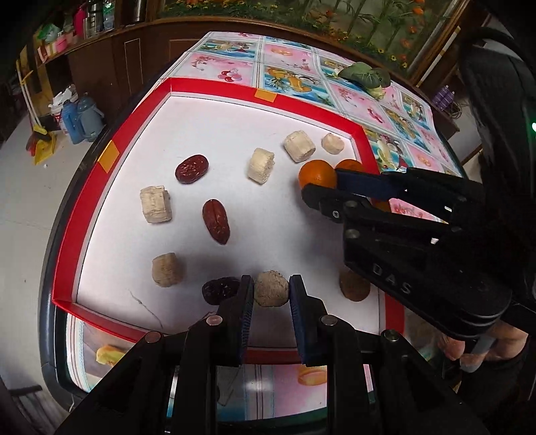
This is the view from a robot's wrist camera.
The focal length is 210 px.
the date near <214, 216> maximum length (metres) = 0.032
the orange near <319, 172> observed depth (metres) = 0.145
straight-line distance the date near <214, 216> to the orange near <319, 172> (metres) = 0.081
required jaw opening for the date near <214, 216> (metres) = 0.016
